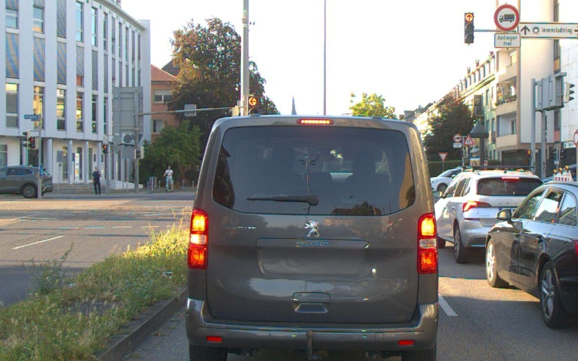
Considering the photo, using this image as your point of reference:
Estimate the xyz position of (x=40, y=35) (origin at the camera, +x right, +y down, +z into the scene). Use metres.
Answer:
(-19.37, -10.82, 64.27)

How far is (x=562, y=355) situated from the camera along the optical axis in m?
6.92

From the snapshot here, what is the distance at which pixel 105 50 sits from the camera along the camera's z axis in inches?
2909

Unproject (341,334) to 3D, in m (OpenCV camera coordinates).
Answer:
(0.35, 0.98, 5.40)

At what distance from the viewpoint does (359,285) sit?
5.49 meters

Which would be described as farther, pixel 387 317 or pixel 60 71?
pixel 60 71

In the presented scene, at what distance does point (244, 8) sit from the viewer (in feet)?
69.9

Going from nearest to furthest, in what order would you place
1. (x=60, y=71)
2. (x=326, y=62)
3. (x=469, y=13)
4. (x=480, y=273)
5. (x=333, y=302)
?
(x=333, y=302), (x=480, y=273), (x=469, y=13), (x=326, y=62), (x=60, y=71)

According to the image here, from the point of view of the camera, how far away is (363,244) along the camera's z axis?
5.52 metres

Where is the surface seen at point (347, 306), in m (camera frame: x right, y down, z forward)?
(0.40, 0.83, 5.53)

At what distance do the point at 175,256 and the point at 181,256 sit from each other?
23cm

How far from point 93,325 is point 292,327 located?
219 centimetres

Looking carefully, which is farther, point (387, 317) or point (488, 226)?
point (488, 226)

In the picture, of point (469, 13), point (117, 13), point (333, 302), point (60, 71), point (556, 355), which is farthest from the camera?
point (117, 13)

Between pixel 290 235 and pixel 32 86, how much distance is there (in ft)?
203

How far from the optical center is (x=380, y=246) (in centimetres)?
551

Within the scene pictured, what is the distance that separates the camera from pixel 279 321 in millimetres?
5526

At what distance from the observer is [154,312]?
8.08 m

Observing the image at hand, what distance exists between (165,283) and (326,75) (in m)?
47.3

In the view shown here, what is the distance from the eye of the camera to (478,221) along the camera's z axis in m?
13.0

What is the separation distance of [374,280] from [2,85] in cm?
6080

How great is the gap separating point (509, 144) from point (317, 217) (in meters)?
65.6

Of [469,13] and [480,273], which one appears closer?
[480,273]
